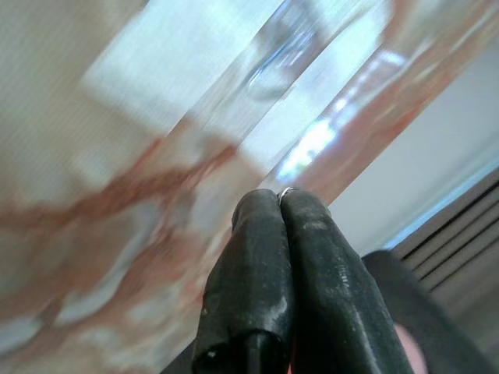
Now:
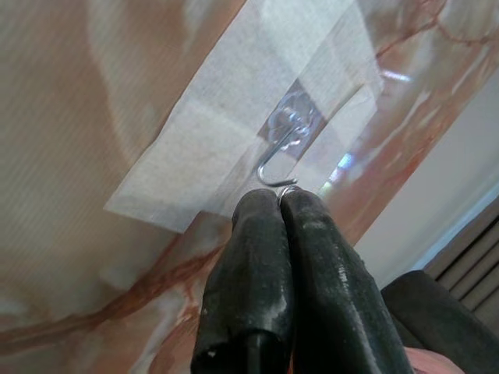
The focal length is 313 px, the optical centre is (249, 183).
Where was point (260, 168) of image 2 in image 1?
[251, 81]
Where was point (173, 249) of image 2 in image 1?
[153, 154]
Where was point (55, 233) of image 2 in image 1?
[24, 97]
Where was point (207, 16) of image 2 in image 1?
out of view
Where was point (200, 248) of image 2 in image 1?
[182, 161]
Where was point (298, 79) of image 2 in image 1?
out of view
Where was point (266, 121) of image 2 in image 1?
[265, 22]
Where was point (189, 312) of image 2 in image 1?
[164, 231]
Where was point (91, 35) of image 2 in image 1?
out of view
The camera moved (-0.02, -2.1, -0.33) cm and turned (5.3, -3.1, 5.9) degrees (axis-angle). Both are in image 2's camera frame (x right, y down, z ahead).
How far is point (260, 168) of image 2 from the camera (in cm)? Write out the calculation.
Match in image 1: (251, 81)
Lens distortion: small
Without the rotation = (251, 81) rotated by (-5.3, 3.1, -5.9) degrees = (259, 112)
Shift in y = 112 − 168 = -56 px
Pixels from centre = 112 − 183 = -71 px
Depth = (focal length × move down − pixels from centre × move ahead) ÷ shift = (313 × (-2.1) − (-71) × (-0.33)) ÷ (-56) = (-657.3 − 23.43) ÷ (-56) = -680.73 ÷ (-56) = 12.2 cm
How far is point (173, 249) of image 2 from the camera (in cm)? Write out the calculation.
Match in image 1: (153, 154)
Lens distortion: small
Without the rotation = (153, 154) rotated by (-5.3, 3.1, -5.9) degrees = (171, 192)
Shift in y = 192 − 249 = -57 px
Pixels from centre = 192 − 183 = 9 px
Depth = (focal length × move down − pixels from centre × move ahead) ÷ shift = (313 × (-2.1) − 9 × (-0.33)) ÷ (-57) = (-657.3 − (-2.97)) ÷ (-57) = -654.33 ÷ (-57) = 11.5 cm
